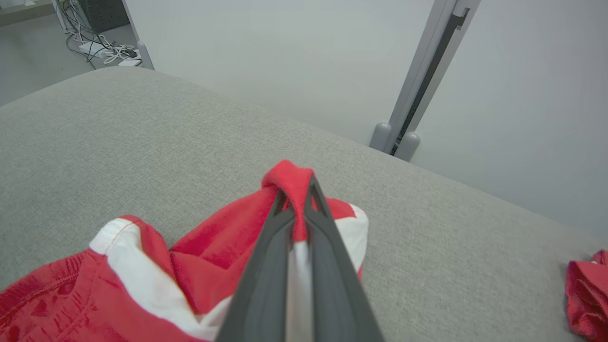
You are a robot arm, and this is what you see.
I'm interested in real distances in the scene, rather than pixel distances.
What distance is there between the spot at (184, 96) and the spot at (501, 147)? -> Best guess: 0.621 meters.
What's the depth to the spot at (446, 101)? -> The depth is 0.469 meters.
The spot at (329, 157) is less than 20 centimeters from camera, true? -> nope
